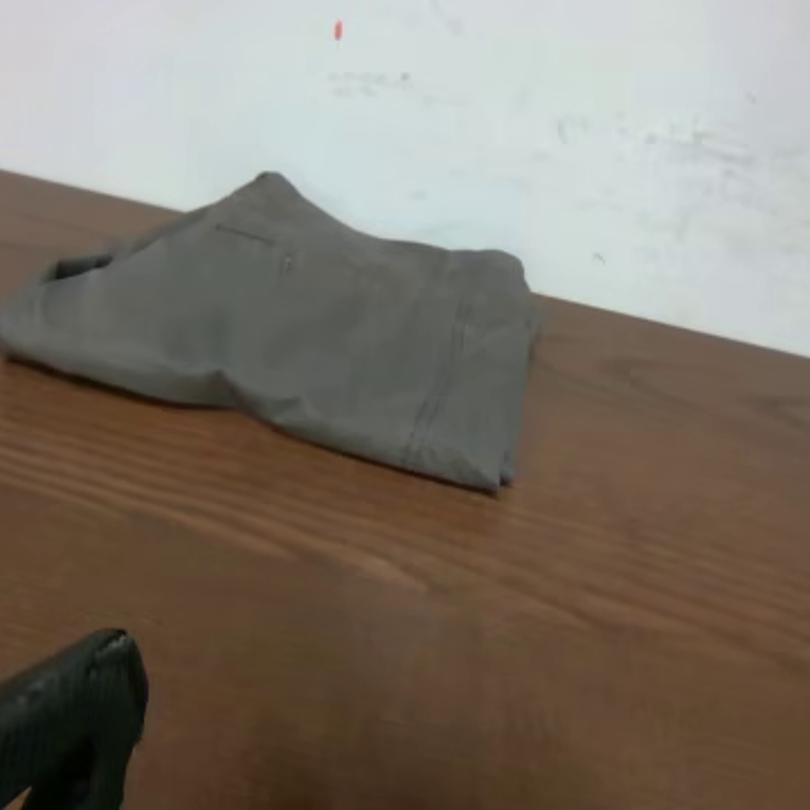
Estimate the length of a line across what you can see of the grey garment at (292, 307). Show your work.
True size ≈ 27.3 cm
Edge pixels: (100, 254), (525, 373)
Size in the image = √((525 − 100)² + (373 − 254)²) = 441 px
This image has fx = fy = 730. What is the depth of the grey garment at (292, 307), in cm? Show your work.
Distance = focal length × true size / size in the image = 730 × 27.3 / 441 = 45.2 cm
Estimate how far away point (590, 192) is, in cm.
54.9
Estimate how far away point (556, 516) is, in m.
0.38
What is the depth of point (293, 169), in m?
0.57
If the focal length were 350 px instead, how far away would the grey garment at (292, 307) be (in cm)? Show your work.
Distance = focal length × true size / size in the image = 350 × 27.3 / 441 = 21.7 cm
